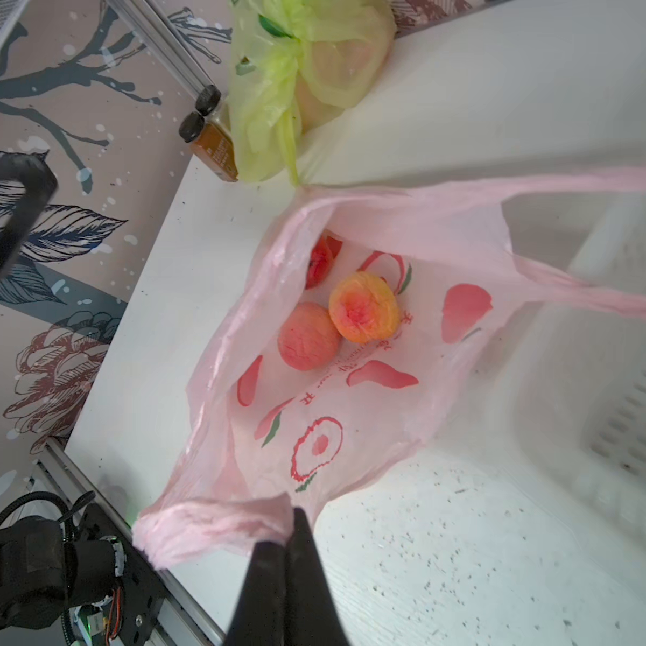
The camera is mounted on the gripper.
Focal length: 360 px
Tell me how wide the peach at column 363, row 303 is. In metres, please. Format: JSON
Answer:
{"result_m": 0.062}
